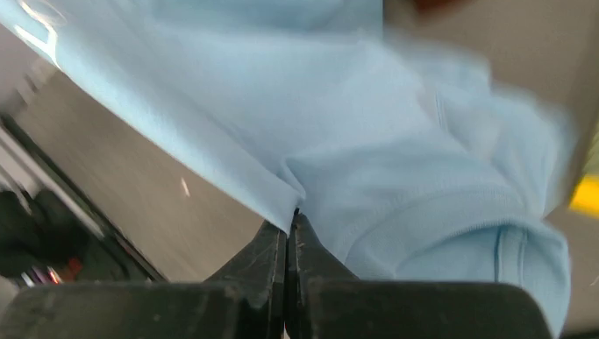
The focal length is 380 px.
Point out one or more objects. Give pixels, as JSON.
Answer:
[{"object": "cloth", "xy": [378, 168]}]

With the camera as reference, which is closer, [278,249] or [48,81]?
[278,249]

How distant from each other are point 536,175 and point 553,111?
3.04 inches

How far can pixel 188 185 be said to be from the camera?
468mm

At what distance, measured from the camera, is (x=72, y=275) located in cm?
47.3

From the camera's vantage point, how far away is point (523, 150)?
363 millimetres

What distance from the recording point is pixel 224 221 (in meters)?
0.448

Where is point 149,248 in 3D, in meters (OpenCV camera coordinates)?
(-0.184, 0.097, 0.459)

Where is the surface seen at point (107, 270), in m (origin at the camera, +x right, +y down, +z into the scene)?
(-0.240, 0.126, 0.465)

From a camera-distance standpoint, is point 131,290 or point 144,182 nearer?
point 131,290

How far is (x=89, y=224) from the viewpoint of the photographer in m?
0.487

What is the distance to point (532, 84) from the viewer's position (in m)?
0.394

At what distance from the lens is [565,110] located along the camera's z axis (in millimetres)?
381

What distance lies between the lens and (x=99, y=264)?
47.0cm

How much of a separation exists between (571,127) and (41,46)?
1.433 feet

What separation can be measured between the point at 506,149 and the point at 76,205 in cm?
51.7

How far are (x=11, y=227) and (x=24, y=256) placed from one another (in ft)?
0.110

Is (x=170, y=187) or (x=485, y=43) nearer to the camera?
(x=485, y=43)
